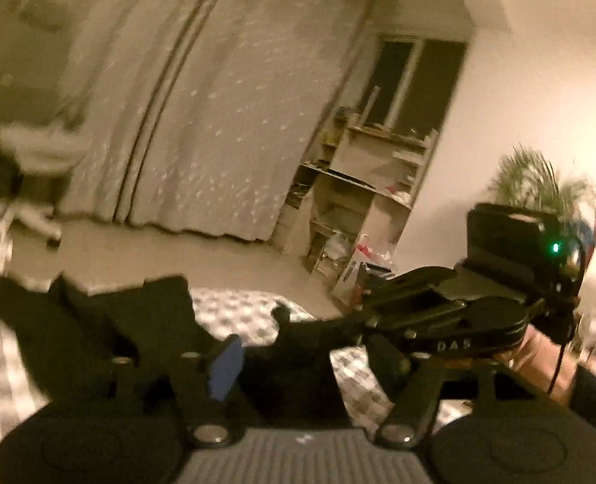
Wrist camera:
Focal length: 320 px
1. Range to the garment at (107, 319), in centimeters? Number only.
21.2
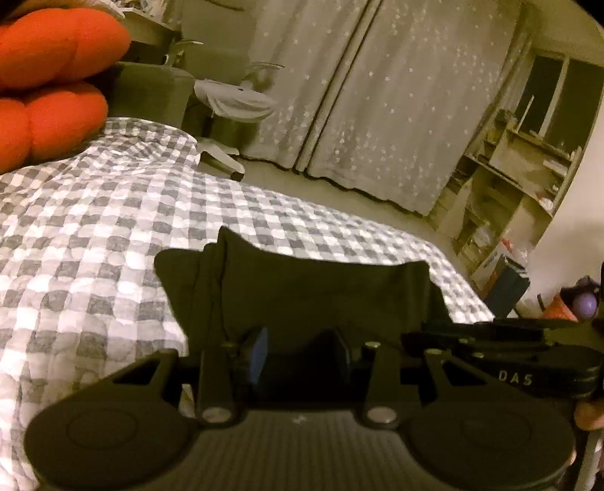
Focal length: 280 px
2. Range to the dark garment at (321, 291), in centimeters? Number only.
19.9
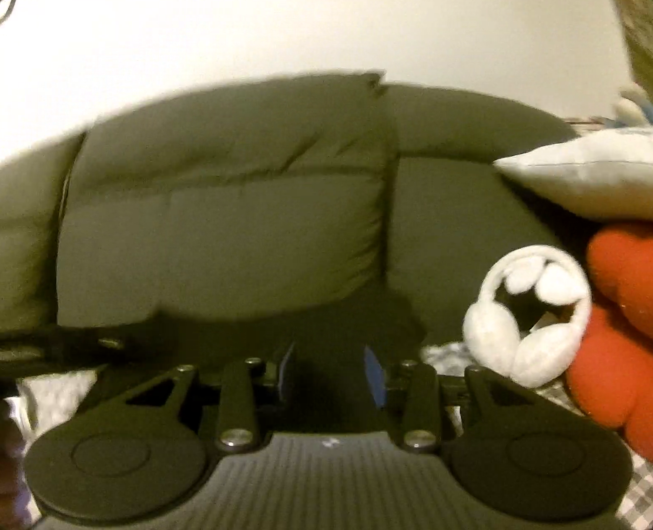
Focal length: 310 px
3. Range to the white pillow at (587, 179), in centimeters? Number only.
26.3
